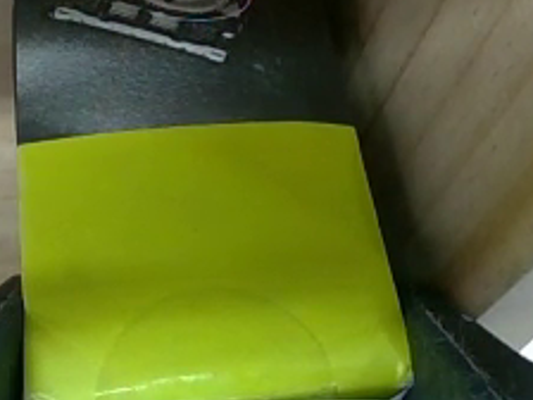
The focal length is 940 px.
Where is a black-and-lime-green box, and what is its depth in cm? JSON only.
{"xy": [212, 313], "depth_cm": 12.6}
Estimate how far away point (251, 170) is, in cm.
13.8
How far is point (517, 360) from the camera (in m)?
0.104
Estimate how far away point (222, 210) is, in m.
0.134
